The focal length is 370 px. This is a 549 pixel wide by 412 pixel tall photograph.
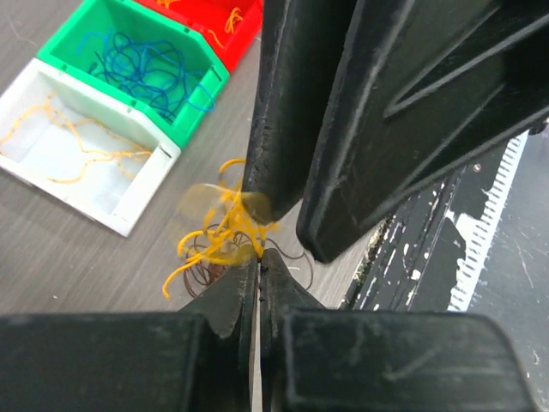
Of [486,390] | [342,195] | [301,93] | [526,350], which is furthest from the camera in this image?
[526,350]

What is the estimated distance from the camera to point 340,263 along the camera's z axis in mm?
455

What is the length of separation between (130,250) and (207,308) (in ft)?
1.243

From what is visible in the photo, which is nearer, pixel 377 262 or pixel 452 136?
pixel 452 136

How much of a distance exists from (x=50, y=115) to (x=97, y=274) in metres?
0.202

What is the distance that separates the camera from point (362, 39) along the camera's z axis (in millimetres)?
75

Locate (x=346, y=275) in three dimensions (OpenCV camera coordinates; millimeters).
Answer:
(86, 85, 452)

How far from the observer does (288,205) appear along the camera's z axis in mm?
111

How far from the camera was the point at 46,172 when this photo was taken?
17.28 inches

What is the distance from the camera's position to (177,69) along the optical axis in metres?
0.486

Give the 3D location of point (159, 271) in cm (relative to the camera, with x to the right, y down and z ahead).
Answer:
(-13.4, 7.6, 42.5)

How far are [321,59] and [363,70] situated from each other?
32 millimetres

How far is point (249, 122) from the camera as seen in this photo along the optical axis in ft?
1.619

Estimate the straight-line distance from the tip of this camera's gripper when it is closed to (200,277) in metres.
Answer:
0.299

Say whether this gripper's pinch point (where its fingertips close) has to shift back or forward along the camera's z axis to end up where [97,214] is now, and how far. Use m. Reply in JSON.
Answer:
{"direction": "forward", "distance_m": 0.227}

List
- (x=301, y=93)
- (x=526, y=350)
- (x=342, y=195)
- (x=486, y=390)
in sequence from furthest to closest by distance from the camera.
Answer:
1. (x=526, y=350)
2. (x=301, y=93)
3. (x=342, y=195)
4. (x=486, y=390)

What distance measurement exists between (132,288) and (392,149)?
1.298ft

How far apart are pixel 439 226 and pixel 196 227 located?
308mm

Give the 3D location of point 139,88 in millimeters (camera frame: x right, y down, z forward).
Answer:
(-176, -152, 475)

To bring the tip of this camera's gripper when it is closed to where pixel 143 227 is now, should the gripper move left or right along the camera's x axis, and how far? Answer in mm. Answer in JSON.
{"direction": "left", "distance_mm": 149}

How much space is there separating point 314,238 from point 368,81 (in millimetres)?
34

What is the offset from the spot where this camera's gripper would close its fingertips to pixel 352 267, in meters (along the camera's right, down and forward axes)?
(0.102, 0.056, 0.307)

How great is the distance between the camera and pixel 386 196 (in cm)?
9.0

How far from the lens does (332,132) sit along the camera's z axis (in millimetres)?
79

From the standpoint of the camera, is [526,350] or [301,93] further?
[526,350]

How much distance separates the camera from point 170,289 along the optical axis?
421 millimetres
